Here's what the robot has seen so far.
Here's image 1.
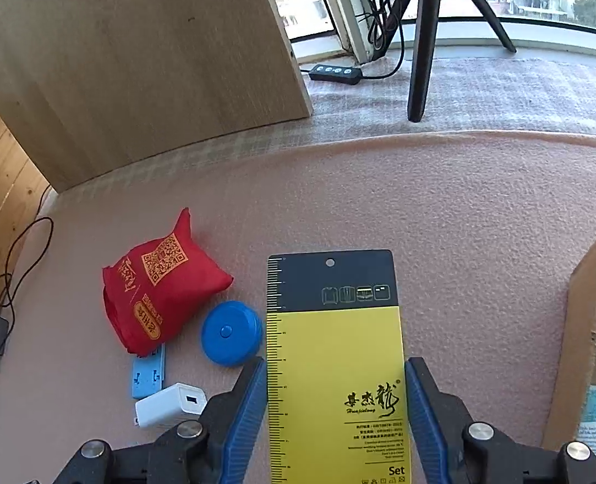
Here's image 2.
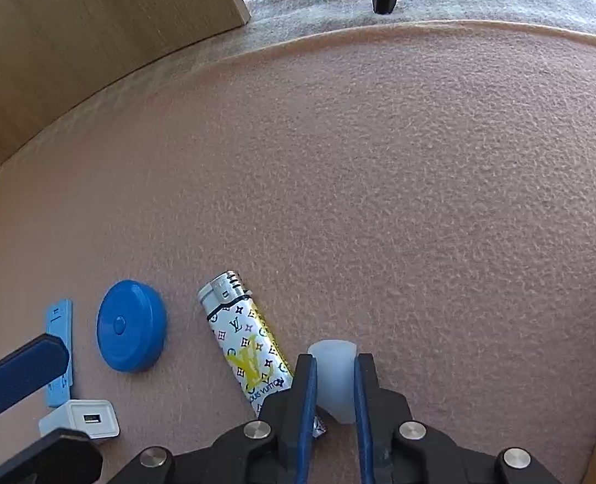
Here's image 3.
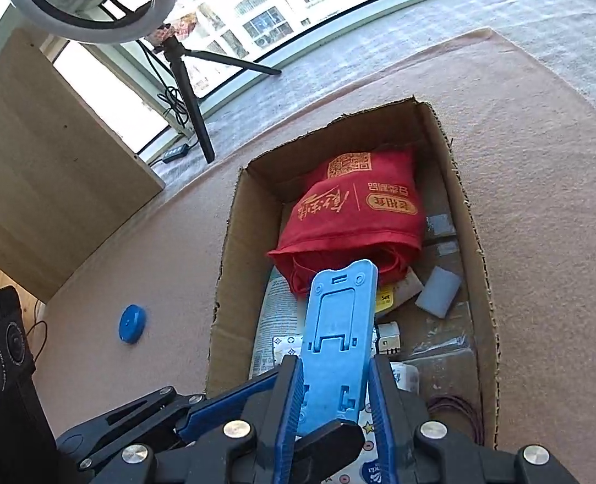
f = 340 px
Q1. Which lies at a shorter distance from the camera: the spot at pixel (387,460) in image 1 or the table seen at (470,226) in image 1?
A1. The spot at pixel (387,460) in image 1

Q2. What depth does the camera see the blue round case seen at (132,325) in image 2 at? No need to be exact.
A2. 16 cm

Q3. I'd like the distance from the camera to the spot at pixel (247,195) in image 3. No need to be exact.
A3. 29 cm

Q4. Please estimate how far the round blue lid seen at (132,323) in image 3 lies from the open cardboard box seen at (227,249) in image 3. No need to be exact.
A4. 22 cm

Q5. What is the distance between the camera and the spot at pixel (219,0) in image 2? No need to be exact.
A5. 22 cm

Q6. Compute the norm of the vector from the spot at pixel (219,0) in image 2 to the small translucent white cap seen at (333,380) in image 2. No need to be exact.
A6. 28 cm

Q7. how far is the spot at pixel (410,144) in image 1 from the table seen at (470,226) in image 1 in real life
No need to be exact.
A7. 10 cm

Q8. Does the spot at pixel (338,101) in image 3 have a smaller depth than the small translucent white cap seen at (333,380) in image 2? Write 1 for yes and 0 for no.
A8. 0

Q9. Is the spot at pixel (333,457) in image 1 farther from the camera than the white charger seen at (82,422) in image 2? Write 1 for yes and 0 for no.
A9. 0

